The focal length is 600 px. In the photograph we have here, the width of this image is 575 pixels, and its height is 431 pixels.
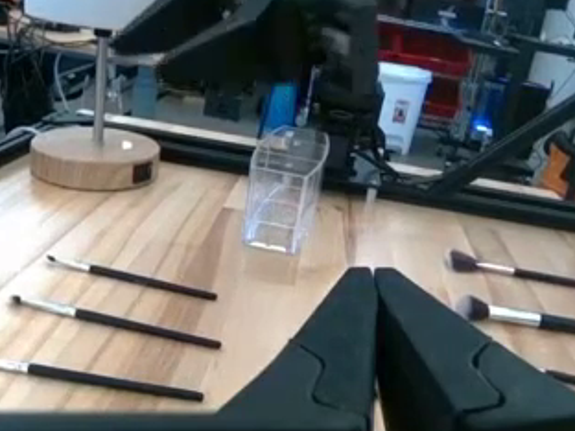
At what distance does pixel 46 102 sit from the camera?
209.1 centimetres

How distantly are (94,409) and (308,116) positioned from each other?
48.7 centimetres

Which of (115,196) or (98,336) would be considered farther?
(115,196)

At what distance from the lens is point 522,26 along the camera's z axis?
12.444 feet

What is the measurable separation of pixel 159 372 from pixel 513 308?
1.062 ft

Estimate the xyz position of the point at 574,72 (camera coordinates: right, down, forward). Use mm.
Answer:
(1740, -868, 3495)

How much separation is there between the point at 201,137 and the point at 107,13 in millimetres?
265

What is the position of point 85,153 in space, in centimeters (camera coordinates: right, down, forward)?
(-21.8, -6.7, 65.6)

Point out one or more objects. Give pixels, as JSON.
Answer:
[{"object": "clear container", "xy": [284, 190]}]

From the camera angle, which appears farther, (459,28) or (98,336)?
(459,28)

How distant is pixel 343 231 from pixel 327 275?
11.3 centimetres

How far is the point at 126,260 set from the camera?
513mm

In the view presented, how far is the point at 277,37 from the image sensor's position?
32.9 centimetres

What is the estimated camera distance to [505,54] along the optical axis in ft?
11.94

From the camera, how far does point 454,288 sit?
1.829ft

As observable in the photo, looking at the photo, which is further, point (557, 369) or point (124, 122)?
point (124, 122)

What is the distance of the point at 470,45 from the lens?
3689mm

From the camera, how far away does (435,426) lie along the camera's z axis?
0.07m
